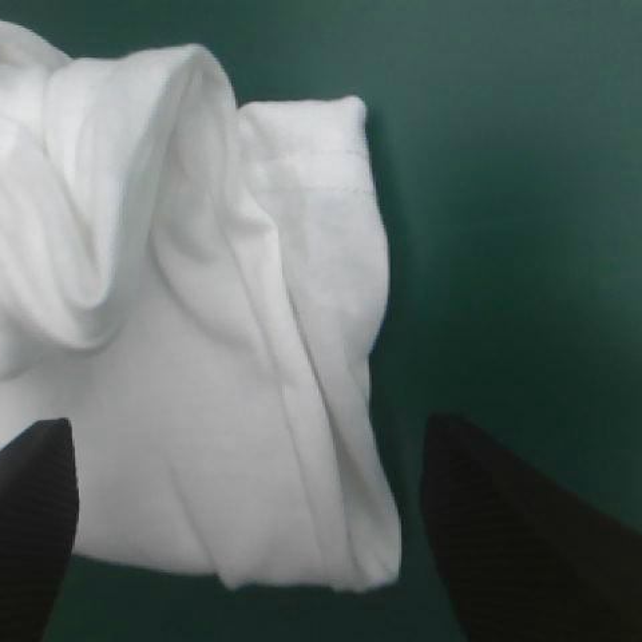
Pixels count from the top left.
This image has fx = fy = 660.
Input: Does the fabric near (109, 248) appear on the left or right relative to the tool tip? Use a full sentence.
Output: The lateral correction needed for the fabric near (109, 248) is to the left.
Input: Camera frame question: should the TCP go up or down to point at the fabric near (109, 248)? Use a full sentence.
Output: In this camera frame, the fingers aim at the fabric near (109, 248) once they move up.
